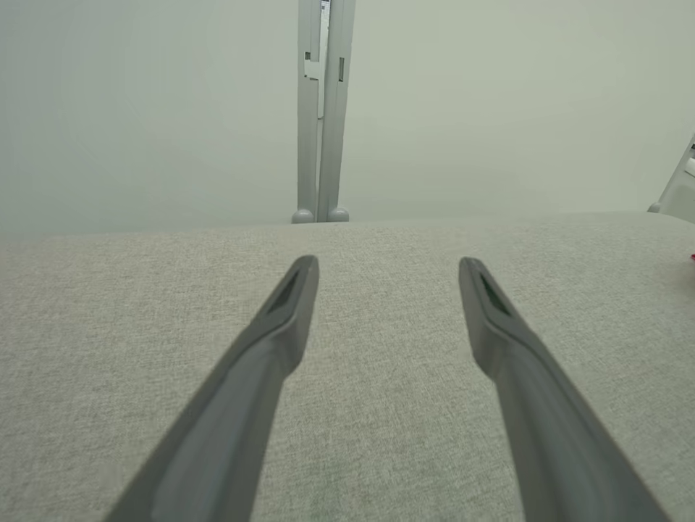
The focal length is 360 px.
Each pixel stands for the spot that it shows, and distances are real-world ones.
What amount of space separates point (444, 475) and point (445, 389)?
4.5 centimetres

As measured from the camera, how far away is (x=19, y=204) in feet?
1.795

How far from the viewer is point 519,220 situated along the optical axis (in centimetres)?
41.2

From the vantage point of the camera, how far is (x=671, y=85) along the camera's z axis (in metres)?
0.726

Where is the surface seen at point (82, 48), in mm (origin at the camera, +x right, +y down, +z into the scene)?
(-345, -277, 462)

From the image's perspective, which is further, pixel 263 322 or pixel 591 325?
pixel 591 325

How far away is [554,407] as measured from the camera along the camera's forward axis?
5.9 cm

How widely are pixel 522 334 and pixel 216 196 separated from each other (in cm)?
61.6

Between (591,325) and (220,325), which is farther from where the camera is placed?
(591,325)

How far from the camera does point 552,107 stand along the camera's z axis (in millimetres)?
681

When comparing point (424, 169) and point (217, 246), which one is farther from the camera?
point (424, 169)

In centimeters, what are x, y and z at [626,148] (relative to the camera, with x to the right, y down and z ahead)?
(68.8, -27.8, 79.4)

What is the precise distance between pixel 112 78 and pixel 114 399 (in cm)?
49.0

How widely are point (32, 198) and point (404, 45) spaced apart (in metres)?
0.619

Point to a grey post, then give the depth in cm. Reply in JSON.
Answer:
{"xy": [322, 108], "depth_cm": 58.0}

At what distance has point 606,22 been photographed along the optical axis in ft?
1.995

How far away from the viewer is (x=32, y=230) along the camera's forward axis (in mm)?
571

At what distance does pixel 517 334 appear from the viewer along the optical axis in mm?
73
